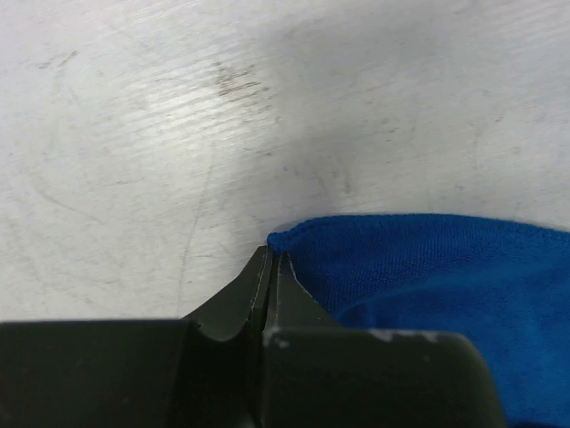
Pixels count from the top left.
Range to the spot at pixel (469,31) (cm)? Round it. Close to 12 cm.
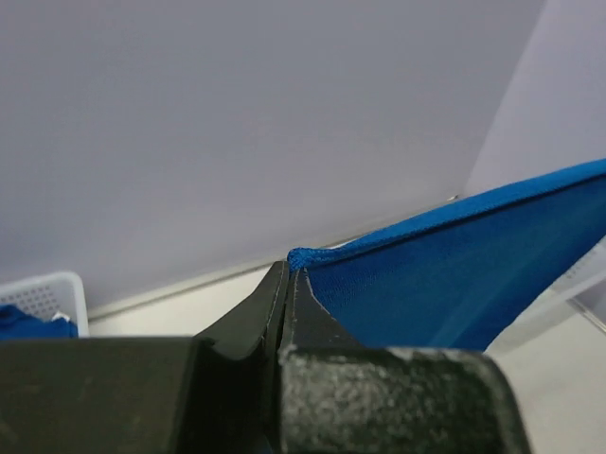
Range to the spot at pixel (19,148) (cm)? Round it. Close to 47 cm.
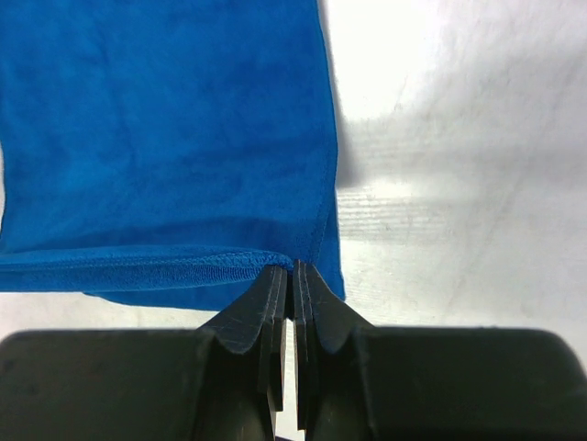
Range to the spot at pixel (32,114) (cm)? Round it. Close to 29 cm.
